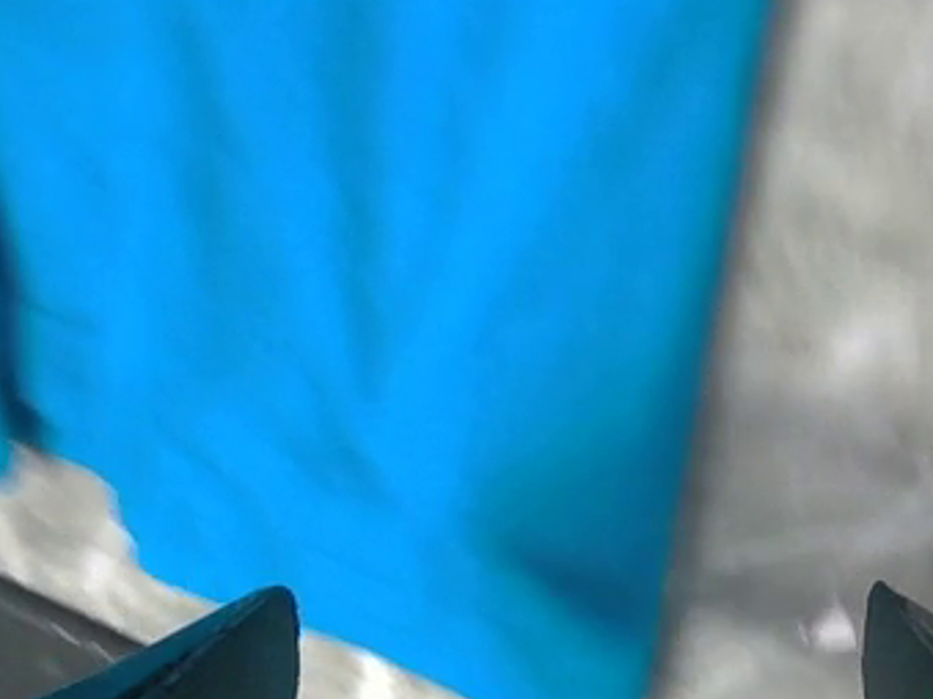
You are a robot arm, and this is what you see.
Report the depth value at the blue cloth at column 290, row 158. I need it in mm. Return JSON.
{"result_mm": 158}

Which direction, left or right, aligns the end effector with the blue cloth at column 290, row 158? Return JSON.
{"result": "left"}

